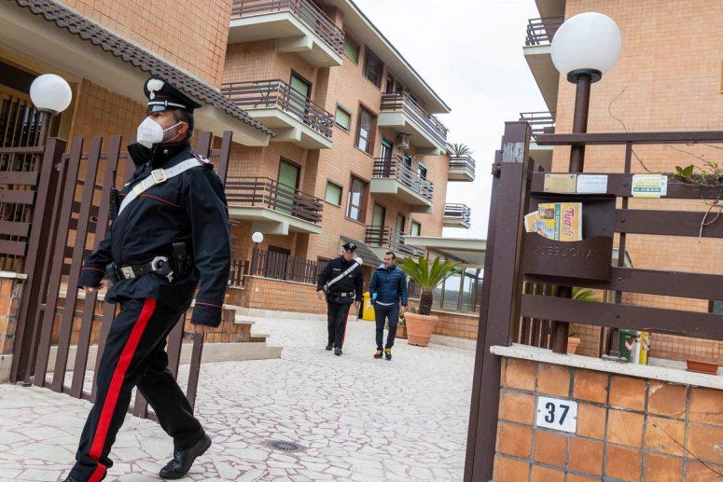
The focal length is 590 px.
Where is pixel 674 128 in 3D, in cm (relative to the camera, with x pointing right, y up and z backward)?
(792, 289, -1550)

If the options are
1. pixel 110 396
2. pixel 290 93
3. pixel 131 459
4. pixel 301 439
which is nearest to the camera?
pixel 110 396

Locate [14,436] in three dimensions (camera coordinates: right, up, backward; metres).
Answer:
(-2.16, -1.22, -3.56)

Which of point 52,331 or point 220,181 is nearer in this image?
point 220,181

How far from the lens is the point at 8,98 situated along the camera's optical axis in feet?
27.2

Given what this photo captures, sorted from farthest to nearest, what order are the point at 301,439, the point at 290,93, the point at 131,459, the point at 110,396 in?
the point at 290,93, the point at 301,439, the point at 131,459, the point at 110,396

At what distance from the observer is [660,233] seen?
10.3 ft

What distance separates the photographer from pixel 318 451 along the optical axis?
4194 millimetres

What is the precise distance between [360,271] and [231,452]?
252 inches

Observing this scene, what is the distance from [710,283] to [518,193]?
3.22ft

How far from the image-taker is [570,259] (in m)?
3.13

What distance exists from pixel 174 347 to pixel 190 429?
105 centimetres

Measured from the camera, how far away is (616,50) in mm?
3594

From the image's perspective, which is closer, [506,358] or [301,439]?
[506,358]

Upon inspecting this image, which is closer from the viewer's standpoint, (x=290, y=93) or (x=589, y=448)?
(x=589, y=448)

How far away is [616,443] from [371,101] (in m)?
25.4

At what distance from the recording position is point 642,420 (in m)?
2.85

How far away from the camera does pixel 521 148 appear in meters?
3.33

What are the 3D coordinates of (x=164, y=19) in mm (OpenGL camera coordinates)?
(-3556, 4013, -10274)

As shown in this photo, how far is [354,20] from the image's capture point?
24.0 m

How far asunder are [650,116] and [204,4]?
11.5 metres

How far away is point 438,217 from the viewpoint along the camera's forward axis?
1430 inches

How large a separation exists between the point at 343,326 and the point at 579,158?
7136 mm
